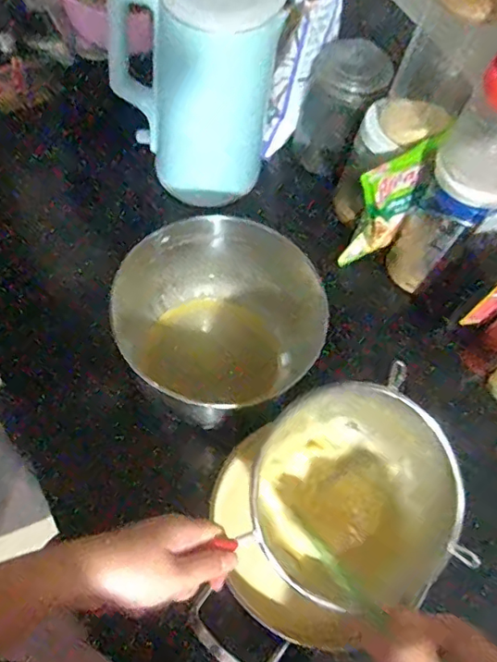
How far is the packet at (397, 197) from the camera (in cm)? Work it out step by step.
Edges: (446, 130), (339, 266)
Real span ~ 21.5 cm
Span in pixels = sqrt((446 - 339)**2 + (266 - 130)**2) = 173 px
Focal length ~ 540 px
Depth = focal length * real span / span in pixels = 540 * 21.5 / 173 = 67.1 cm
